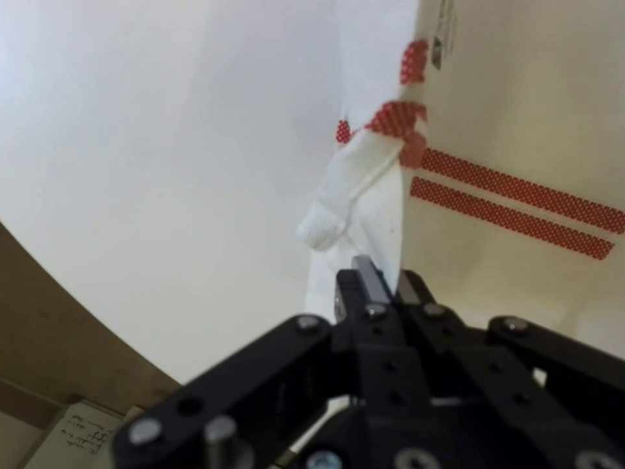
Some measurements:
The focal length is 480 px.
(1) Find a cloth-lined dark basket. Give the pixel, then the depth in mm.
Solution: Cloth-lined dark basket not visible.
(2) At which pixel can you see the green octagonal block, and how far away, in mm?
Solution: No green octagonal block visible.
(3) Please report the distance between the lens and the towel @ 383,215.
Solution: 156 mm.
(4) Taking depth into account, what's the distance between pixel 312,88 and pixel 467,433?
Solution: 173 mm.
